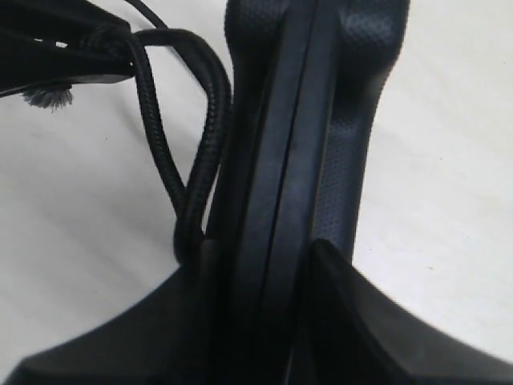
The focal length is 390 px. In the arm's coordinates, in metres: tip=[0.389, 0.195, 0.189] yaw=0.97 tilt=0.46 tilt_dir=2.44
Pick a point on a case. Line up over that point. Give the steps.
Case: pixel (296, 120)
Spot straight below the gripper: (260, 286)
Error right in the picture ~ 0.007 m
Error up in the picture ~ 0.047 m
Picture right, in the arm's axes = (cos(yaw), sin(yaw)) = (cos(0.97), sin(0.97)) = (0.565, 0.825)
Picture up, in the arm's axes = (-sin(yaw), cos(yaw)) = (-0.825, 0.565)
Move = error right * picture right + error up * picture up = 0.007 * (0.565, 0.825) + 0.047 * (-0.825, 0.565) = (-0.035, 0.032) m
Target = tip + move = (0.389, 0.195) + (-0.035, 0.032) = (0.354, 0.227) m
Length of the move = sqrt((-0.035)**2 + 0.032**2) = 0.047 m
Already lined up (within 0.02 m)? 0.047 >= 0.02, so no
